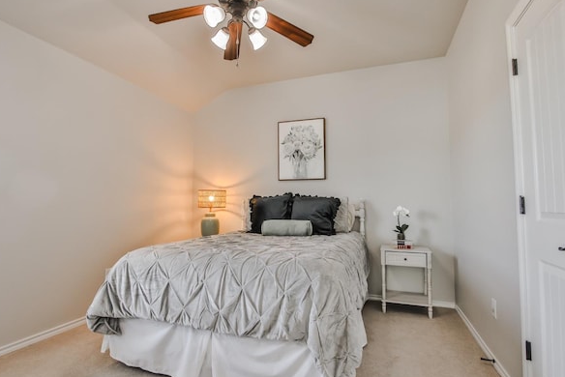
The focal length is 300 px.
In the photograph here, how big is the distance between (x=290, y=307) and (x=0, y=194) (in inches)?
96.6

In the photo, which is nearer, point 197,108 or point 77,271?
point 77,271

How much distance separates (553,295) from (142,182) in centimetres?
377

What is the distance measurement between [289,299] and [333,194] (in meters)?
2.29

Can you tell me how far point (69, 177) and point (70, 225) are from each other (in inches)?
18.1

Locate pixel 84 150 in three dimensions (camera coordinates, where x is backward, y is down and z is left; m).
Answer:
(-2.95, -0.38, 1.98)

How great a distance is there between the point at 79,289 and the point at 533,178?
3.69m

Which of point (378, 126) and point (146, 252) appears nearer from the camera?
point (146, 252)

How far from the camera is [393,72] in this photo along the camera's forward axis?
11.8ft

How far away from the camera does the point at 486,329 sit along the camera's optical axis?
2.25 m

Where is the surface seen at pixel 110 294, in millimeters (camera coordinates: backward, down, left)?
(-2057, 735, 1192)

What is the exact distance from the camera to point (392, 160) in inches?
141

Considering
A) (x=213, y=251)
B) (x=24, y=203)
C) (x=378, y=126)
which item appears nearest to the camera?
(x=213, y=251)

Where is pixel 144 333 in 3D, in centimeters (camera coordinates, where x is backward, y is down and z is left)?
(-203, 99, 94)

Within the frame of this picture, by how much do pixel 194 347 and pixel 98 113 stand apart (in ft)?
8.44

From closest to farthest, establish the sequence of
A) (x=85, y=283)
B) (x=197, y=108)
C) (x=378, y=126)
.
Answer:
(x=85, y=283) → (x=378, y=126) → (x=197, y=108)

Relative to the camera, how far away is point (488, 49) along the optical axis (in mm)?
2094

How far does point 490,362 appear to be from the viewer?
2089 millimetres

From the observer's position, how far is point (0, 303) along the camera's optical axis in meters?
2.30

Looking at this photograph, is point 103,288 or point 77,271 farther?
point 77,271

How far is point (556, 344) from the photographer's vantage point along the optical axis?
1351 millimetres

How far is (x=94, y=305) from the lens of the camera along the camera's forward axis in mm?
2045

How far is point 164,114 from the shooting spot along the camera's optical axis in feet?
13.2
